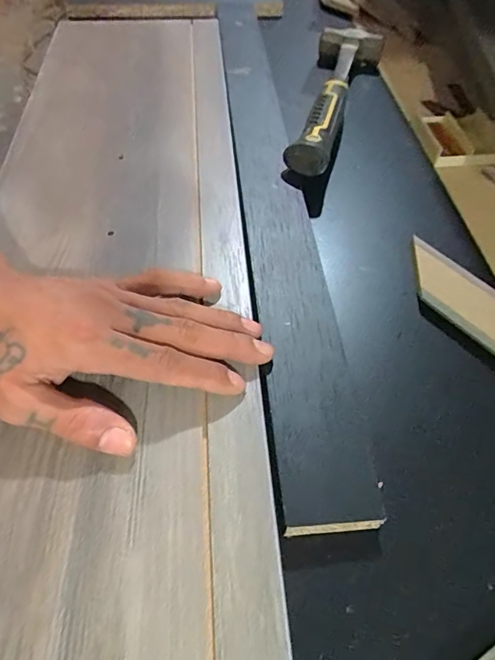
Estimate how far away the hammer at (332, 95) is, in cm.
45.6
